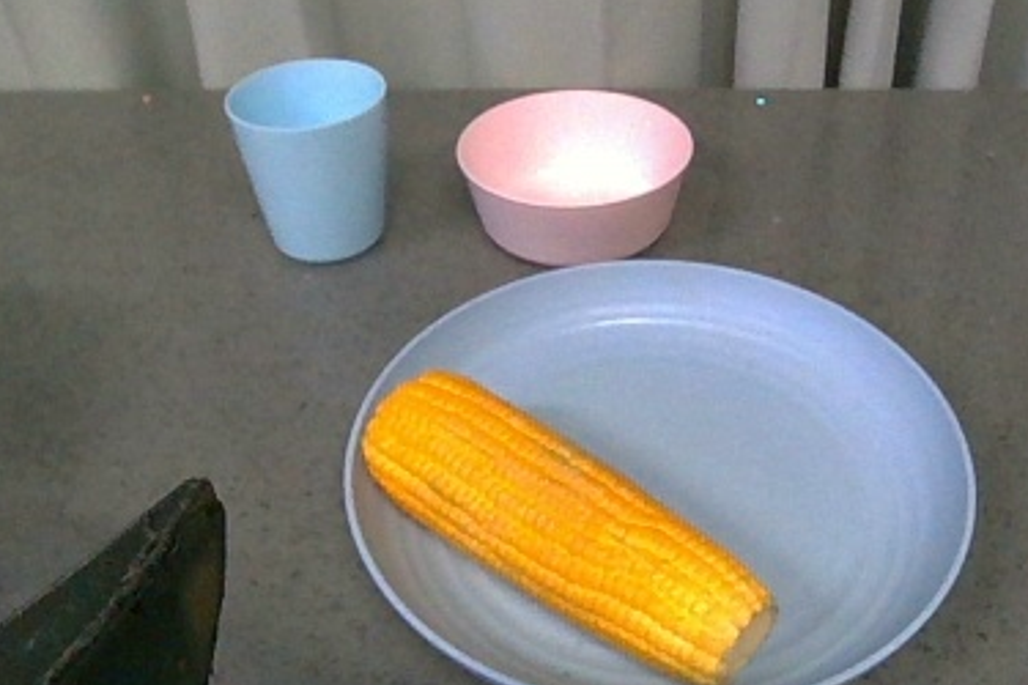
Query: how far away is the corn @ <568, 530> from the camera in this shot
I need it in metres. Answer in JSON.
Result: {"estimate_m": 0.354}
Query: Compare the bowl @ <574, 171> with the cup @ <311, 157>: which one is closer to the camera? Answer in JSON.
Result: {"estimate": "cup"}
Query: What's the cup @ <311, 157>'s width (metres)? Answer in JSON.
Result: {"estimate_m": 0.068}
Query: Does the corn @ <568, 530> measure wider than 0.03 m across? Answer in JSON.
Result: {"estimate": true}
Query: The cup @ <311, 157>: how long (metres)? Answer in JSON.
Result: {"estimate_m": 0.103}
